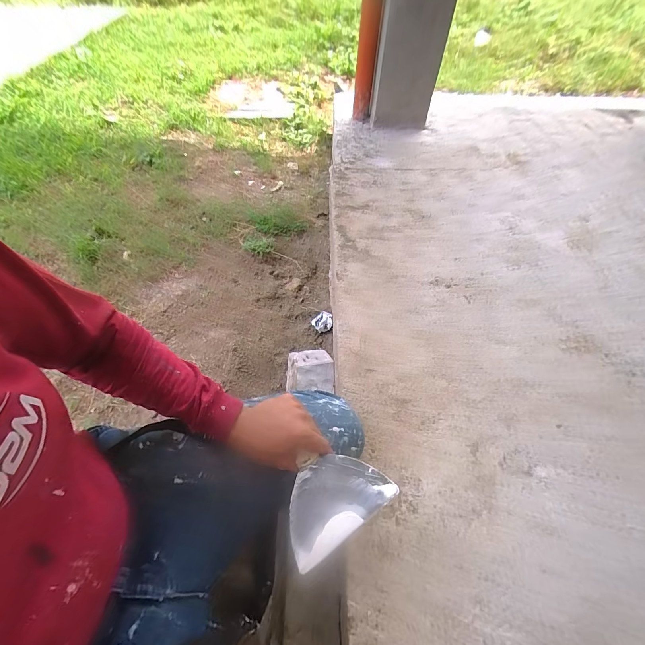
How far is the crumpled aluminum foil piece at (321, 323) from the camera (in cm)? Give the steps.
Edge pixels: (322, 311), (322, 333)
Real span across the line of sight: about 6.8 cm
Span in the image = 333 - 311 = 22 px
Focal length: about 310 px
Distance = focal length * real span / span in the image = 310 * 6.8 / 22 = 95.8 cm
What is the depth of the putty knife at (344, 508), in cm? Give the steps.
Edge pixels: (298, 571), (396, 484)
Real span across the line of sight: about 16.6 cm
Span in the image = sqrt((396 - 298)^2 + (571 - 484)^2) = 131 px
Distance = focal length * real span / span in the image = 310 * 16.6 / 131 = 39.3 cm
